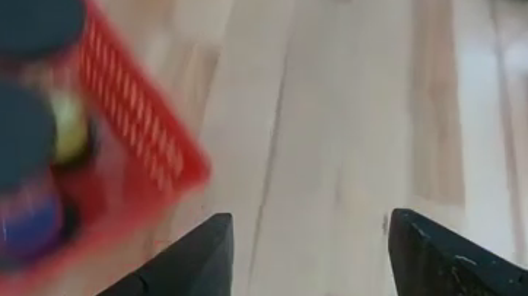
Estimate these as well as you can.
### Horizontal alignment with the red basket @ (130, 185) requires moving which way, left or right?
left

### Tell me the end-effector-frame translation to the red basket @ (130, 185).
left by 3.5 inches; down by 2.0 inches; forward by 5.3 inches

